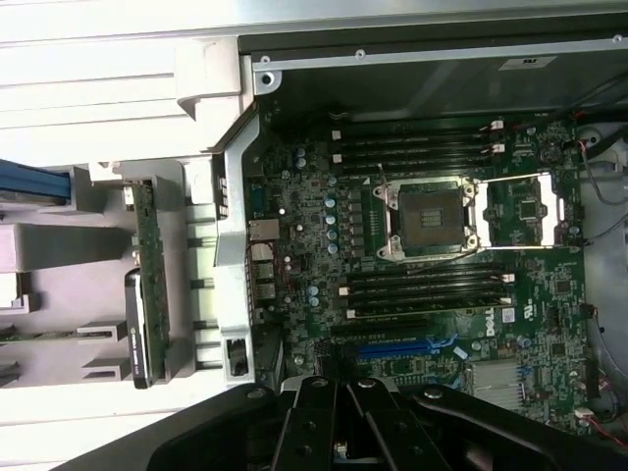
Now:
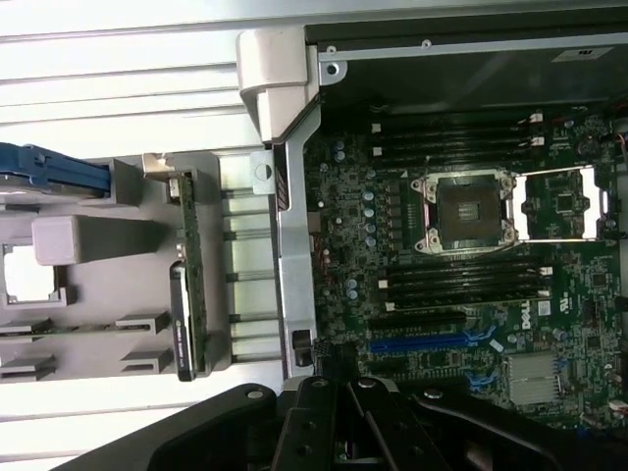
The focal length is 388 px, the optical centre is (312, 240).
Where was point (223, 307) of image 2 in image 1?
[187, 314]
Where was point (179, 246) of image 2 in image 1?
[134, 254]
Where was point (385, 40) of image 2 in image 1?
[318, 50]
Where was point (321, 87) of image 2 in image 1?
[256, 97]
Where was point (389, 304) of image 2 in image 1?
[349, 311]
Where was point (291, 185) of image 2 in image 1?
[230, 194]
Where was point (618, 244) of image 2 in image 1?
[582, 251]
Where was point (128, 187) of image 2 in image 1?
[89, 195]
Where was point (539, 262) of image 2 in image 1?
[502, 269]
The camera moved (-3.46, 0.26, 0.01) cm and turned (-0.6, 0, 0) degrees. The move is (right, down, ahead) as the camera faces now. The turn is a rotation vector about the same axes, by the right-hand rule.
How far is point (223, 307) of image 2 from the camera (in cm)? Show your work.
In image 1: (187, 314)
Lens distortion: small
Corrected for the turn = (187, 314) rotated by (0.6, 0, 0) degrees = (187, 310)
Disparity in x = 187 - 223 = -36 px
Pixels from centre = 187 - 312 = -125 px
Depth = (focal length * move right - pixels from centre * move ahead) / disparity = (388 * (-3.46) - (-125) * 0.01) / (-36) = (-1342.48 - (-1.25)) / (-36) = -1341.23 / (-36) = 37.3 cm
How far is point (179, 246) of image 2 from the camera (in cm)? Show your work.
In image 1: (134, 254)
Lens distortion: small
Corrected for the turn = (134, 254) rotated by (0.6, 0, 0) degrees = (134, 250)
Disparity in x = 134 - 179 = -45 px
Pixels from centre = 134 - 312 = -178 px
Depth = (focal length * move right - pixels from centre * move ahead) / disparity = (388 * (-3.46) - (-178) * 0.01) / (-45) = (-1342.48 - (-1.78)) / (-45) = -1340.7 / (-45) = 29.8 cm
